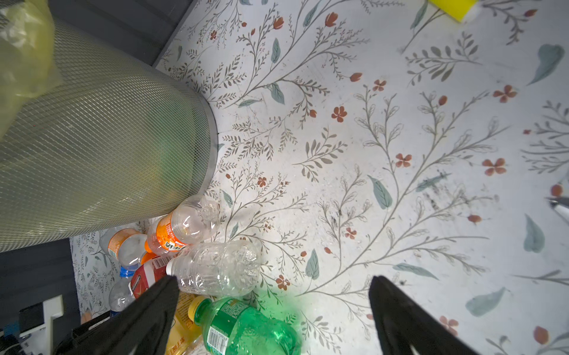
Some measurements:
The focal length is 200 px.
Operator: hey, quick one: which side does the yellow marker at pixel (467, 11) need to scoot toward to be centred horizontally in the picture?
(A) left
(B) right
Robot: (A)
Operator: With the green bottle at pixel (238, 332) as the goal, is the required motion of the yellow marker at pixel (467, 11) to the left or to the right in the image?
(A) right
(B) left
Robot: (B)
Operator: Up or down in the image: which way must the green bottle at pixel (238, 332) move to reach the yellow marker at pixel (467, 11)?
(A) up
(B) down
Robot: (A)
